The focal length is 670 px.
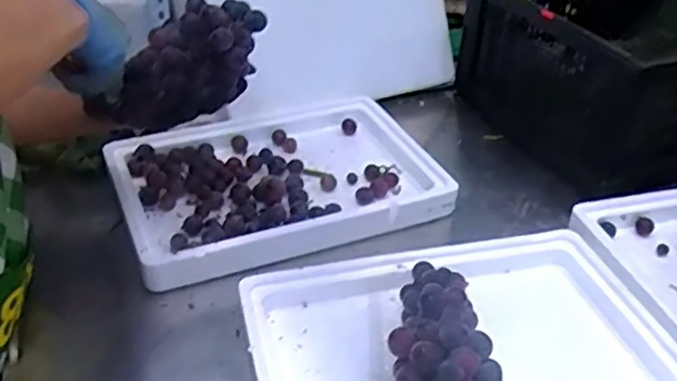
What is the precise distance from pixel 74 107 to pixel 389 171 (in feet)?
1.511

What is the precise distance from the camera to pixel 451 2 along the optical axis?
1481 mm

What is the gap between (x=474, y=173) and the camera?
1.113 meters

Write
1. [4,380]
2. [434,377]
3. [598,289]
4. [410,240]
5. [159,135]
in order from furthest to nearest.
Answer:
1. [159,135]
2. [410,240]
3. [598,289]
4. [4,380]
5. [434,377]

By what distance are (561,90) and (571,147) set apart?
0.315 ft

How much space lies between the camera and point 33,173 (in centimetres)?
107.7

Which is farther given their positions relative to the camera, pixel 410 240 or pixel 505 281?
pixel 410 240

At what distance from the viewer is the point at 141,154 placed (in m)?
1.031

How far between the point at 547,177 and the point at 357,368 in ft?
1.700

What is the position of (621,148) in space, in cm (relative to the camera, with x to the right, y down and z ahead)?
(42.5, -6.4, 101.3)

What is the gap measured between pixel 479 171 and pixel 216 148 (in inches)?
17.05

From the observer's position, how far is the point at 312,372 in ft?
2.351

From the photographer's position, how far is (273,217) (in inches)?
35.91

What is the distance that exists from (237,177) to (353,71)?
34.0cm

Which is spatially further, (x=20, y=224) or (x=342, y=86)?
(x=342, y=86)

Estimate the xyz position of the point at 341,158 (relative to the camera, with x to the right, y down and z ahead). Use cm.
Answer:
(0.5, -5.2, 110.0)

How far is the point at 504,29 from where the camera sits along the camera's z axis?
3.876ft

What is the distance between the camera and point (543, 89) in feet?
3.639

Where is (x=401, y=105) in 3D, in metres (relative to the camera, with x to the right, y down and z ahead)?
(0.123, -0.166, 1.307)

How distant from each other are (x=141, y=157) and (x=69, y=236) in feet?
0.516

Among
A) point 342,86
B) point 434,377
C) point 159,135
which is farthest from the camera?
point 342,86

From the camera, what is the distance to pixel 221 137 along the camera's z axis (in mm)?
1099

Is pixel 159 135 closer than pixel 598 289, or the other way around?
pixel 598 289
